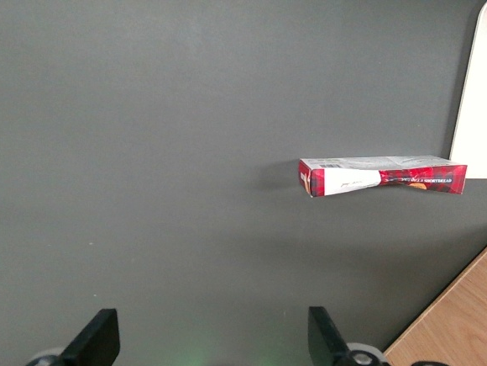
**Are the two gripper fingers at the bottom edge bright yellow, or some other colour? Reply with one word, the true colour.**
Black

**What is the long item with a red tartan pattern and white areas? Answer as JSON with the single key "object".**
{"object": "shortbread box"}

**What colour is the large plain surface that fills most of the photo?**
Dark grey

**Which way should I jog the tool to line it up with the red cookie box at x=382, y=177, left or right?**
right

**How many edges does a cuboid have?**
12 edges

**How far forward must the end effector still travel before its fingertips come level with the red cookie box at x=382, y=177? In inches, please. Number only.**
10.9

